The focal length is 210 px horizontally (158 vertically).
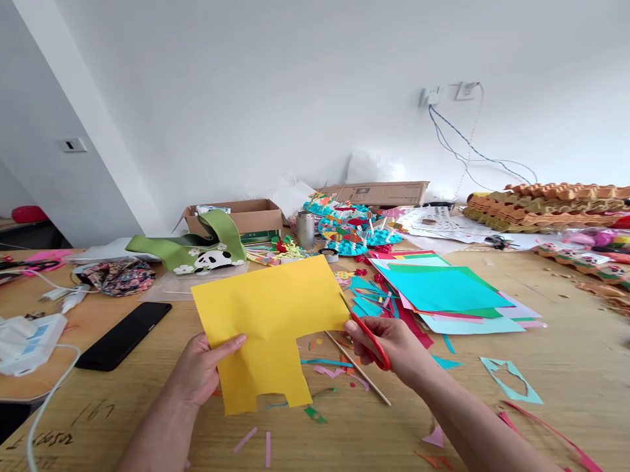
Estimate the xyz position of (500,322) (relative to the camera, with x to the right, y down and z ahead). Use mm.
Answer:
(349, 220, 447)

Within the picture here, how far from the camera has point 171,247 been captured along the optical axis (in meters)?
0.457

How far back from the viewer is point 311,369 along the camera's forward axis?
33.7 centimetres

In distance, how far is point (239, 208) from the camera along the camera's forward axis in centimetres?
86.5

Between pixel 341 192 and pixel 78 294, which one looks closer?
pixel 78 294

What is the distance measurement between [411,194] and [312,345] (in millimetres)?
844

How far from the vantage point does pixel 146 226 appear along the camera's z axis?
1.115 meters

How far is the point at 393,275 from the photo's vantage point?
1.894 ft

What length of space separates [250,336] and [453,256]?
68.1 centimetres

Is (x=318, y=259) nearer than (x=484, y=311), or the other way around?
(x=318, y=259)

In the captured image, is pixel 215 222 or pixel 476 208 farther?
pixel 476 208

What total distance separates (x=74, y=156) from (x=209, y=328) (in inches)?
52.01

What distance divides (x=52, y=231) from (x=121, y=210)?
70.2 centimetres

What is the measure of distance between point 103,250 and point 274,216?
2.082ft

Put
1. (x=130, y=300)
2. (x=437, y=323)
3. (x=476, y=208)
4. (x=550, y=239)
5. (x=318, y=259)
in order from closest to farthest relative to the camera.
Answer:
(x=318, y=259) → (x=437, y=323) → (x=130, y=300) → (x=550, y=239) → (x=476, y=208)

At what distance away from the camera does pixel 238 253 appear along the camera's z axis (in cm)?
58.4

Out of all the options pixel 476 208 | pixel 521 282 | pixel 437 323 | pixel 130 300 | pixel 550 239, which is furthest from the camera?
pixel 476 208

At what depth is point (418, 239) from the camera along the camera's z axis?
0.823m

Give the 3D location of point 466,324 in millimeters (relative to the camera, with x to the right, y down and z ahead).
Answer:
(281, 223, 435)

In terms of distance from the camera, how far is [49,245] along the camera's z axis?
46.54 inches

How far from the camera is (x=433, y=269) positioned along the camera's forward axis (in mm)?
616

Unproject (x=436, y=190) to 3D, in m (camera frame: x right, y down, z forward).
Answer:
(0.694, -0.350, 1.303)

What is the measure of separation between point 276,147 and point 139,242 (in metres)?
1.105
